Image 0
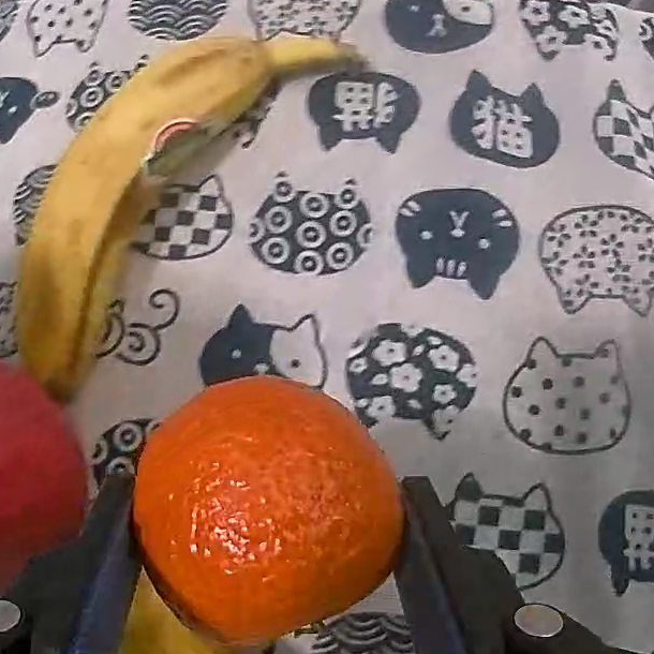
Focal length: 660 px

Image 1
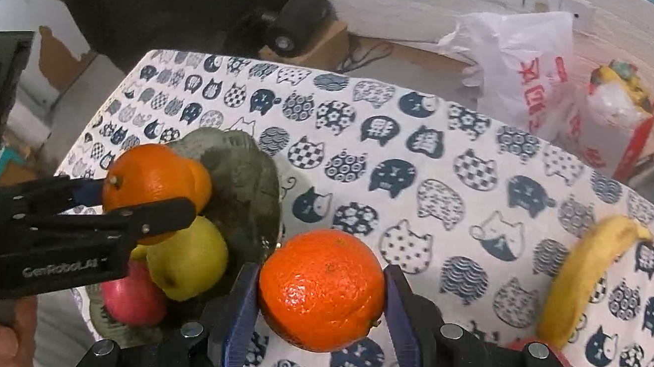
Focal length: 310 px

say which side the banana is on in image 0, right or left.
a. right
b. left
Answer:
b
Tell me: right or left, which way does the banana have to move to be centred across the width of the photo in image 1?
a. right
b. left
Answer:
b
